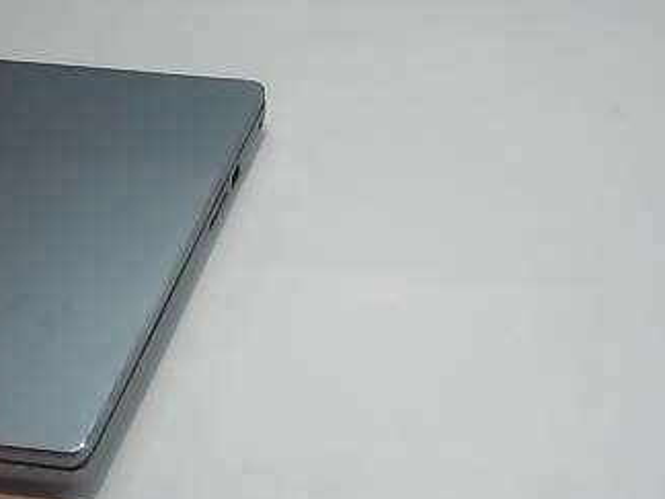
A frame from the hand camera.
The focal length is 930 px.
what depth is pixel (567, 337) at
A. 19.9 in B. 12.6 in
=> B
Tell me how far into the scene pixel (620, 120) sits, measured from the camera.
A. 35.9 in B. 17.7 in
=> B
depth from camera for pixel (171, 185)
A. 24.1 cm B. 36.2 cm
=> B
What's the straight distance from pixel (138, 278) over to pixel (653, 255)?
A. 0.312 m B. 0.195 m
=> B
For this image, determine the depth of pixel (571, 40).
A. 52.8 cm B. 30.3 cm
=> A
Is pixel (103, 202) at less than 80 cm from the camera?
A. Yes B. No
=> A
